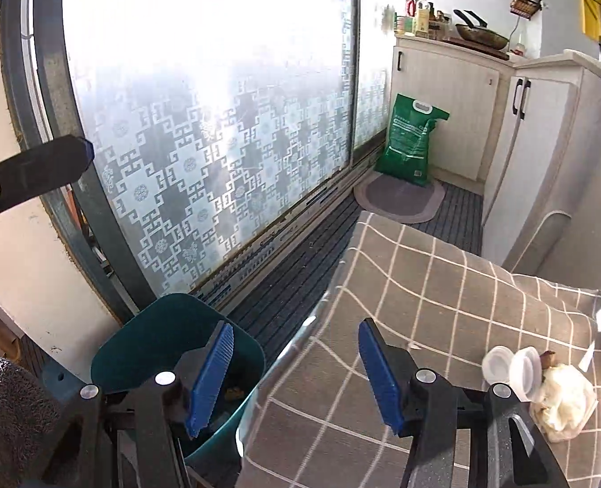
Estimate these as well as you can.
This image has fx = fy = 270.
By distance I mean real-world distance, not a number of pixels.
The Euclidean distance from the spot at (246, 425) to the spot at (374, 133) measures 58.5 inches.
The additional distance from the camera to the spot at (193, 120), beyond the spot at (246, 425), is 11.7 inches.
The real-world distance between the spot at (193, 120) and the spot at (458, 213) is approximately 43.4 inches.
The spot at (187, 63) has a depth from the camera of 14.1 inches.
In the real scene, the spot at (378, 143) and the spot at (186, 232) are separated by 46.9 inches, point to point.
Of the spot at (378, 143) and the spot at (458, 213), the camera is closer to the spot at (458, 213).
